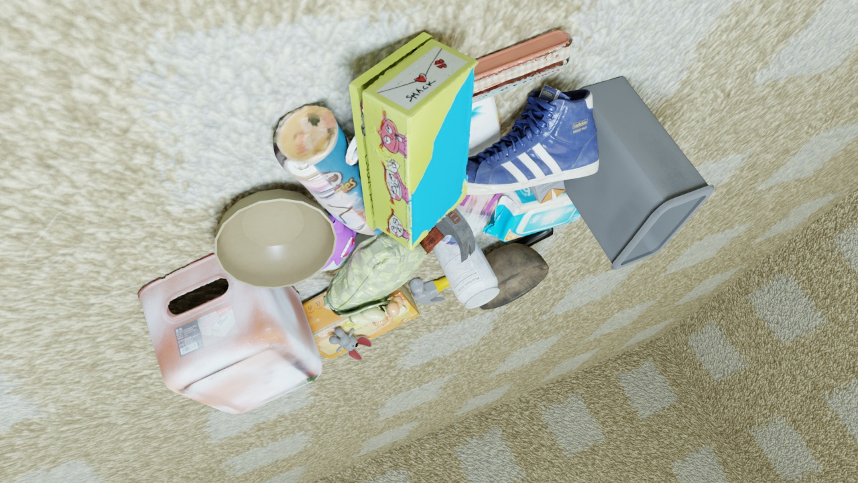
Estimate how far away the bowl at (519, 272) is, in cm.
124.5
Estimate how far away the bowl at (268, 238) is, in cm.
79.8
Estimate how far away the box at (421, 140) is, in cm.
70.1
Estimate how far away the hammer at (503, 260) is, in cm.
128.0
